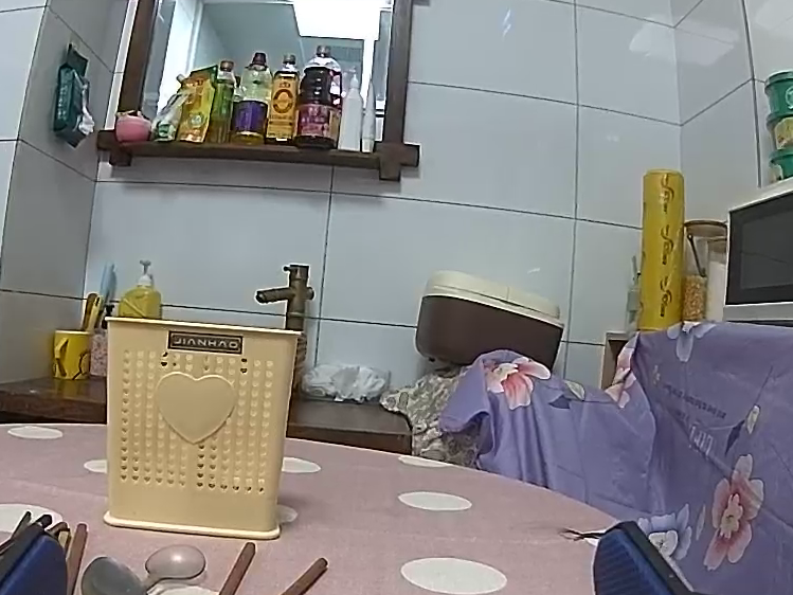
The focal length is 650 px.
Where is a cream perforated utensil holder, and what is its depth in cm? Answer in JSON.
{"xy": [196, 398], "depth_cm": 46.2}
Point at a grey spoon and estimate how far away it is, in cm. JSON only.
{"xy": [113, 589], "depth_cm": 32.7}
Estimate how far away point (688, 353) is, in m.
1.058
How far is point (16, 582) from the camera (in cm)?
8.8
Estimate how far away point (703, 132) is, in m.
1.350
